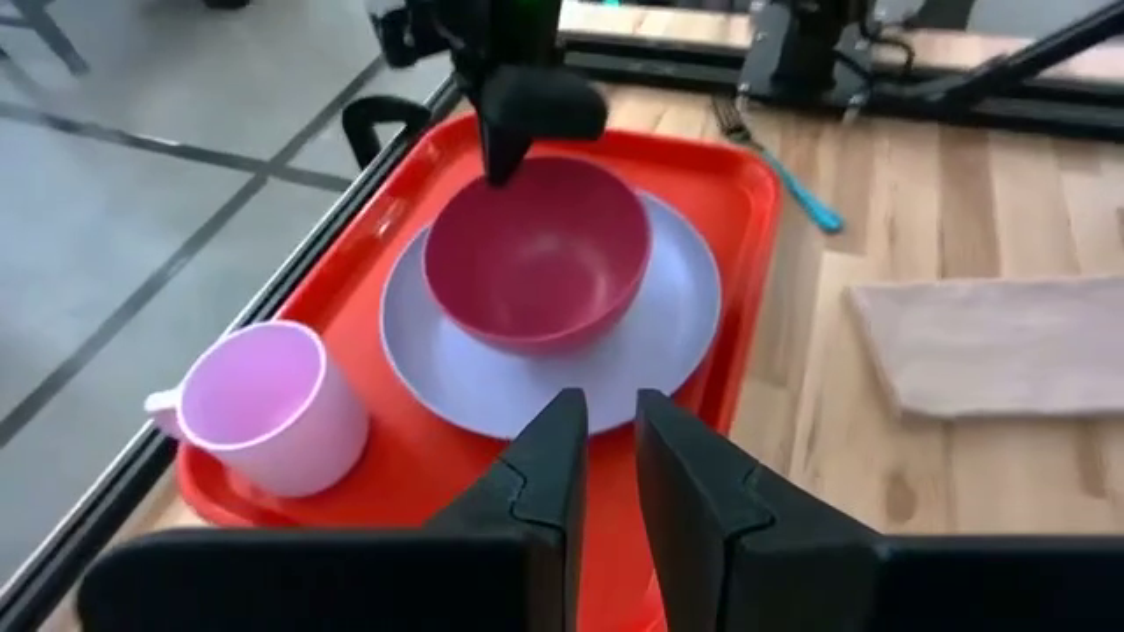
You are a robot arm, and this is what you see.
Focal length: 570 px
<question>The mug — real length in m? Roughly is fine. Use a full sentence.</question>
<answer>The overall length of the mug works out to 0.11 m.</answer>
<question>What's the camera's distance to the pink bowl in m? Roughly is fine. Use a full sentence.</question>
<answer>From the viewpoint of this photo, the pink bowl is 0.42 m away.</answer>
